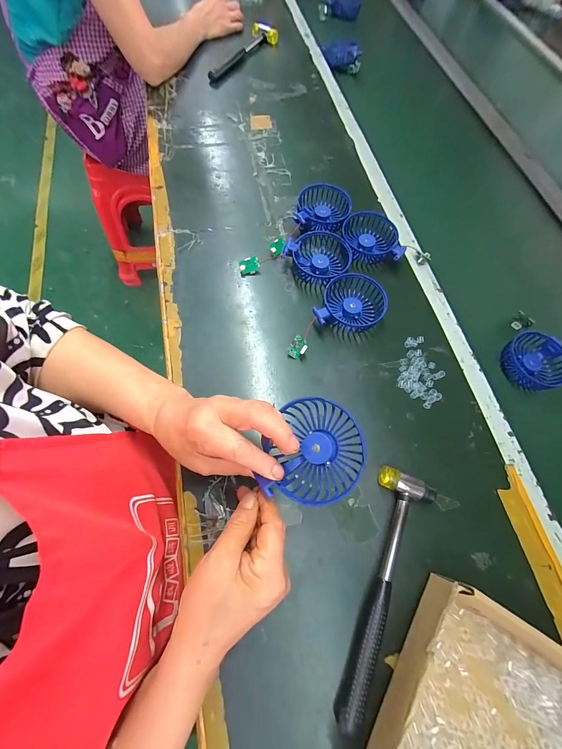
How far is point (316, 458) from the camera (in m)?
0.252
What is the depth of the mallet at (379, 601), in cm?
30.7
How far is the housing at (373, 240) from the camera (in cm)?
48.7
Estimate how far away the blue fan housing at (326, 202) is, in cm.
50.5
